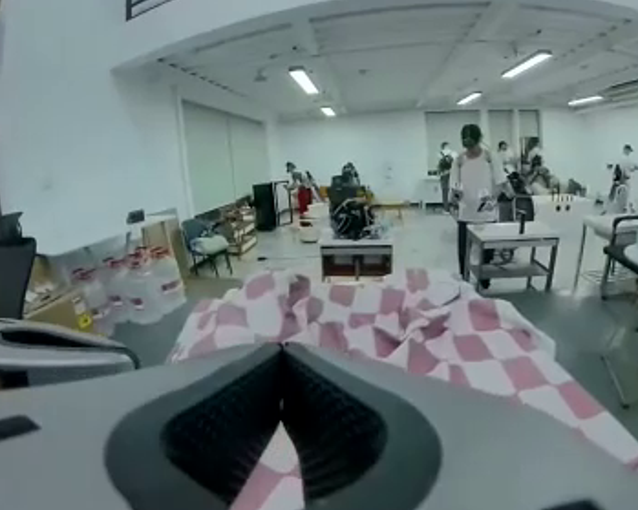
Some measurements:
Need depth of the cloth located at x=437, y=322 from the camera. ~58.0 centimetres.
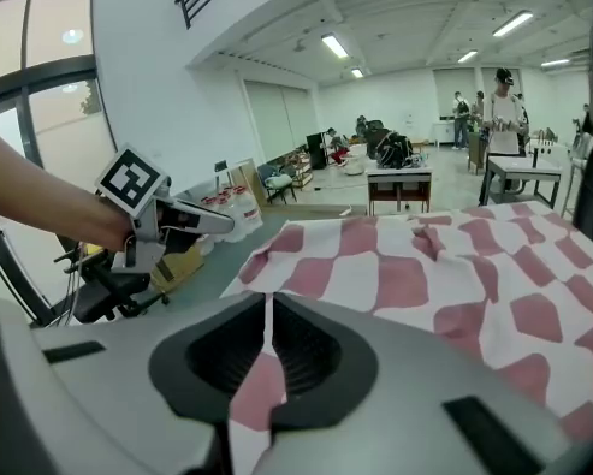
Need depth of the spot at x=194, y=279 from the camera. ~154.7 centimetres.
